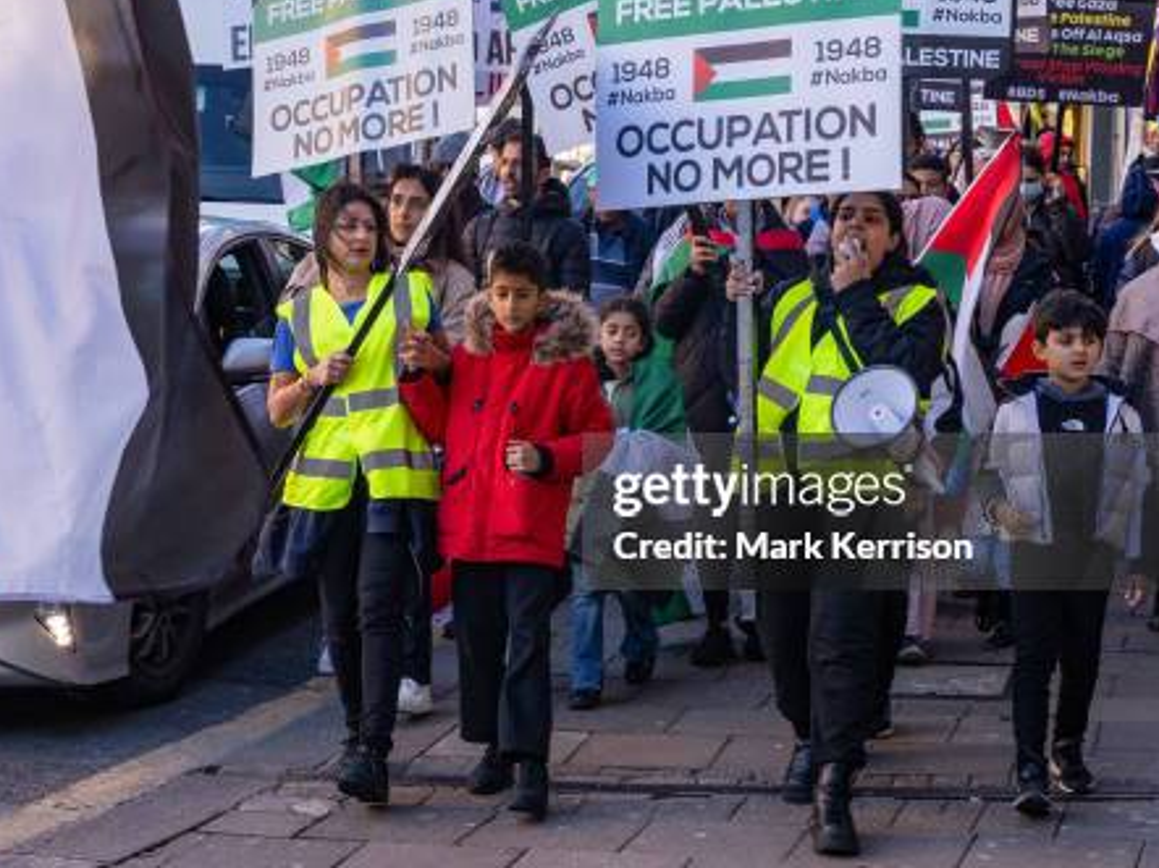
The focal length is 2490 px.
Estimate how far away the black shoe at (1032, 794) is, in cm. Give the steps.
Edge pixels: (1032, 762), (1032, 819)
Real size across the line of sight ≈ 15.4 cm
Apparent size = 819 − 762 = 57 px
Depth = focal length × real size / apparent size = 2490 × 15.4 / 57 = 672.7 cm
